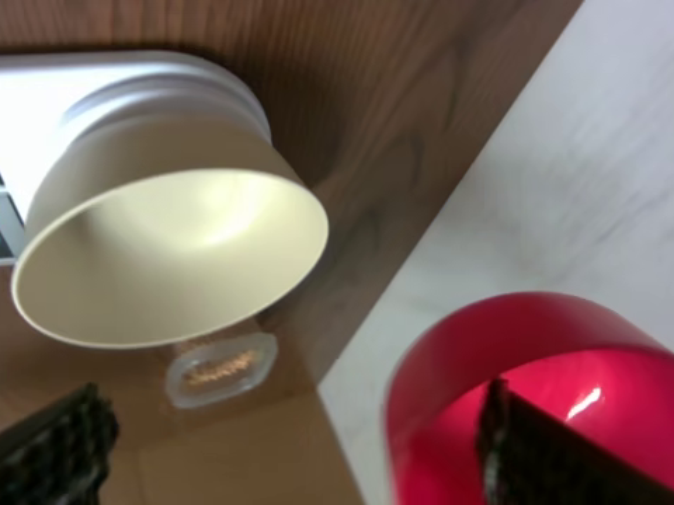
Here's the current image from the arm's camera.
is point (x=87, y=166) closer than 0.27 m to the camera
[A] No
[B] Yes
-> [B]
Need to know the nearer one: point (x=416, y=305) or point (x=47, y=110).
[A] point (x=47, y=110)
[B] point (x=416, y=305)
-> [A]
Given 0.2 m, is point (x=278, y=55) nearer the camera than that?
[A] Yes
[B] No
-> [B]
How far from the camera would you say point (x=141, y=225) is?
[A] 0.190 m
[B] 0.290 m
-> [B]
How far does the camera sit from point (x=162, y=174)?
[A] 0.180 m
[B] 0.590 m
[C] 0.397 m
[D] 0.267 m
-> [A]
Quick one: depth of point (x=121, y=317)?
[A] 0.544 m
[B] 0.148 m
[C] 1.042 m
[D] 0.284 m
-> [D]
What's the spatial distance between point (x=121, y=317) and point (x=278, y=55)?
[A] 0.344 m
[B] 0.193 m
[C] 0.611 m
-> [B]
